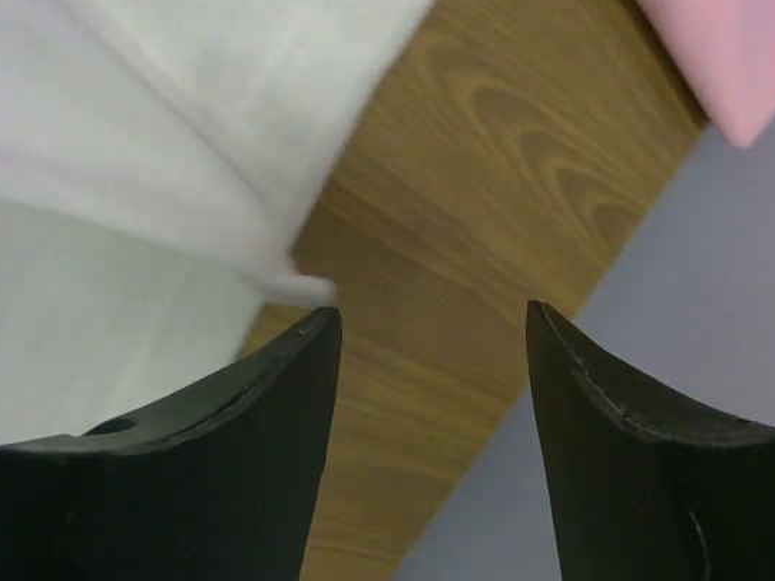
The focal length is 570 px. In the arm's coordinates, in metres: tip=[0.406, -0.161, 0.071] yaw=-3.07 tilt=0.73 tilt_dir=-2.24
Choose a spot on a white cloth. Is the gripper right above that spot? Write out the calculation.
White cloth: at (192, 47)
Going straight down, the gripper lands at: (364, 260)
Error right in the picture ≈ -0.042 m
Error up in the picture ≈ 0.067 m
Picture right, in the arm's axes = (cos(yaw), sin(yaw)) = (cos(-3.07), sin(-3.07)) = (-0.997, -0.072)
Picture up, in the arm's axes = (-sin(yaw), cos(yaw)) = (0.072, -0.997)
Move = error right × picture right + error up × picture up = -0.042 × (-0.997, -0.072) + 0.067 × (0.072, -0.997) = (0.047, -0.064) m
New position = tip + move = (0.406, -0.161) + (0.047, -0.064) = (0.453, -0.225) m
Length of the move = √(0.047² + (-0.064)²) = 0.079 m
Lined up (within 0.02 m)? 0.079 ≥ 0.02, so no
